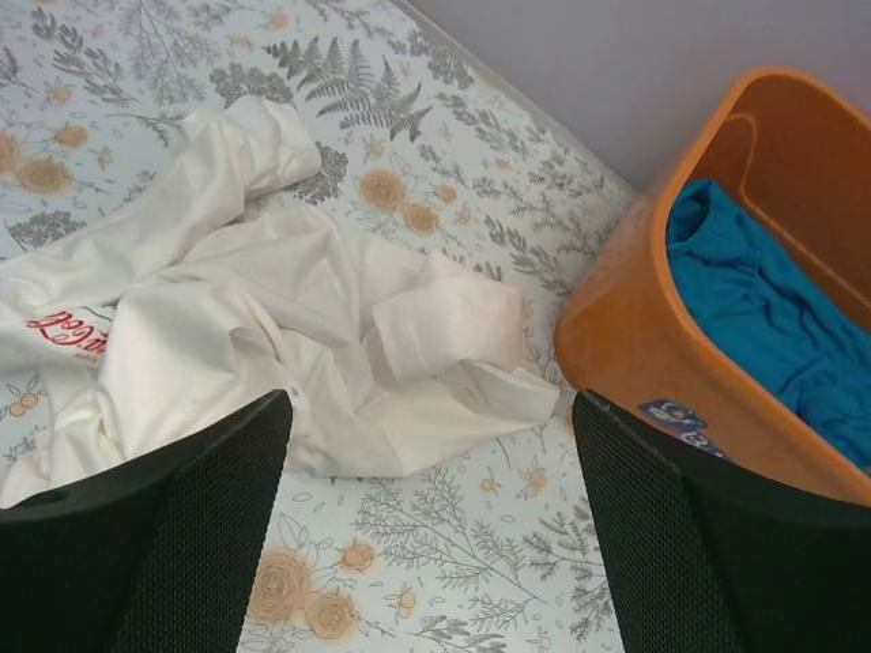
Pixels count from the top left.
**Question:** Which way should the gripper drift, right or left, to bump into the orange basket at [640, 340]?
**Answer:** right

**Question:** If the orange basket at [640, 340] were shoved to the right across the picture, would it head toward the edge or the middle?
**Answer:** the edge

